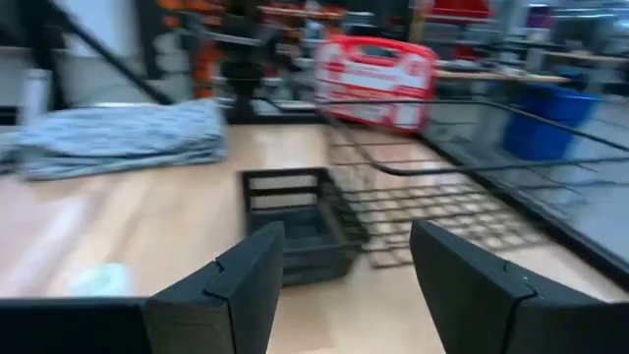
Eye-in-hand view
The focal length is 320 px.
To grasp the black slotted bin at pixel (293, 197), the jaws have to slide left.
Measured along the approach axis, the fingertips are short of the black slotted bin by 28.2 cm.
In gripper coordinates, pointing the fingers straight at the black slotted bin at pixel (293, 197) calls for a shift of 4.0 cm to the left and 10.8 cm down.
